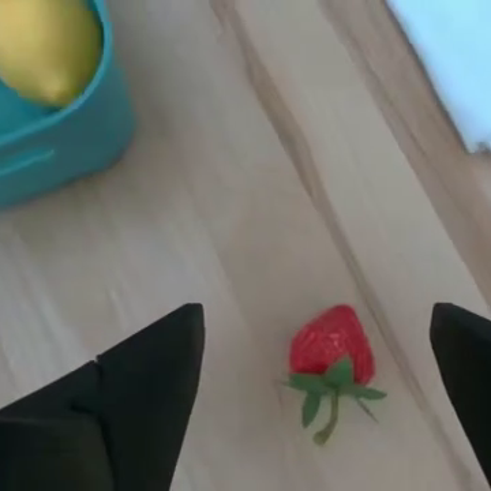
1. Tell me the horizontal and vertical moves to align the end effector with the strawberry at column 330, row 352. [inches]
Translate 0.3 inches right and 1.2 inches down.
2. Tell me the horizontal and vertical moves to align the end effector with the lemon. [inches]
Approximately 3.8 inches left and 2.9 inches up.
3. Teleop check — nudging the hand 2 inches forward, would it still be short of the lemon?
Yes
4. How far forward of the tool tip is the strawberry at column 330, row 352, along the tool axis? [inches]
1.4 inches or so.
